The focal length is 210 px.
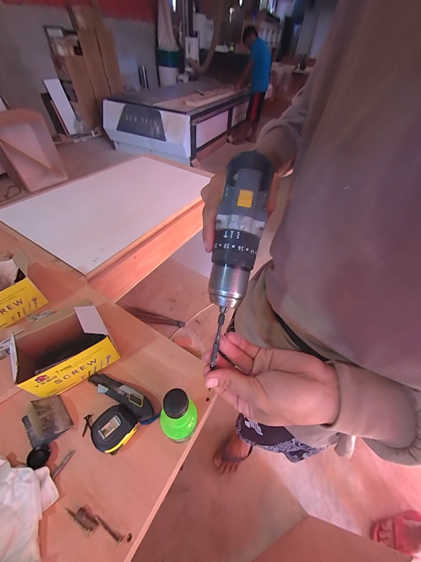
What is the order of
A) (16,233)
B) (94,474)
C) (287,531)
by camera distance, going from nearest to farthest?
(94,474) → (16,233) → (287,531)

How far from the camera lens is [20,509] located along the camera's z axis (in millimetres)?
312

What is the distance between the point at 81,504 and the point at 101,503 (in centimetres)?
3.1

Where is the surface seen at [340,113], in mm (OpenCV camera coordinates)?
(120, -156, 195)

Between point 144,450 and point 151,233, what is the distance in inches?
26.43

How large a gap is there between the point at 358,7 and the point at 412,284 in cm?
24.9

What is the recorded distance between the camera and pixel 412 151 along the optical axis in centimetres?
14.4

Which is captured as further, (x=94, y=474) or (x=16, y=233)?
(x=16, y=233)

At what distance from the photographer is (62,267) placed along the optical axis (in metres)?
0.659

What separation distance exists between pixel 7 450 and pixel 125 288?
1.735 ft

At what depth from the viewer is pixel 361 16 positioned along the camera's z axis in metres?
0.184

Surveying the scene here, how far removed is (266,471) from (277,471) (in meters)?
0.049

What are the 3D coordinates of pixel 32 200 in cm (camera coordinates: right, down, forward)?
(-80.3, -36.3, 94.8)

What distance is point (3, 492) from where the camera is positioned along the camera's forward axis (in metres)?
0.320

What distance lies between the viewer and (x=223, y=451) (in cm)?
96.7

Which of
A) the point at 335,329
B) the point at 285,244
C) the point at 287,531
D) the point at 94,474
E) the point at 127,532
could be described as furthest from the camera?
the point at 287,531

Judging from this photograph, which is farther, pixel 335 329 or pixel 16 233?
pixel 16 233

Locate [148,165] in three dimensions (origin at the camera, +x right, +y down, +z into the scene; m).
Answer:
(-0.401, -0.743, 1.354)

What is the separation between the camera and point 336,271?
0.740ft

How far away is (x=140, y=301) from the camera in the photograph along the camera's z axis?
153.8 cm

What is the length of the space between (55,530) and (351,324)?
50.5cm

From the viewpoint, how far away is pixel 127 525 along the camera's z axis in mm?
315

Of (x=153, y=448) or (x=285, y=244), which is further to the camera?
(x=153, y=448)
